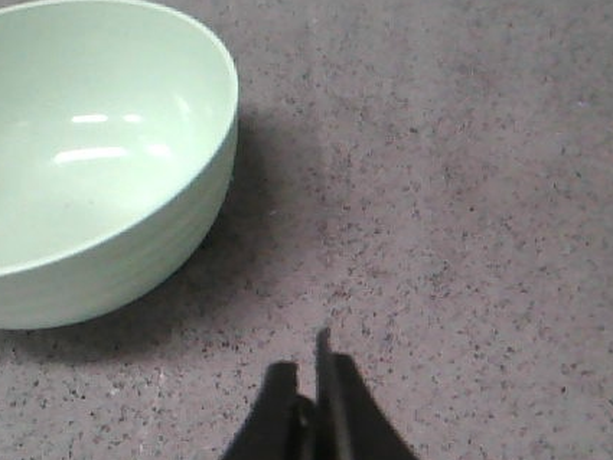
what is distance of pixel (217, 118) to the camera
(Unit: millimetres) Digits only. 356
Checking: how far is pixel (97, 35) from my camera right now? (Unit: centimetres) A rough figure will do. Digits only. 39
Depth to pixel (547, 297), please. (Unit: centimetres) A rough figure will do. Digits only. 35
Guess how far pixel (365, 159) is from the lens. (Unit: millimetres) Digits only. 424
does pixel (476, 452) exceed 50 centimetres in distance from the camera no
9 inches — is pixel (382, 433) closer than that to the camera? yes
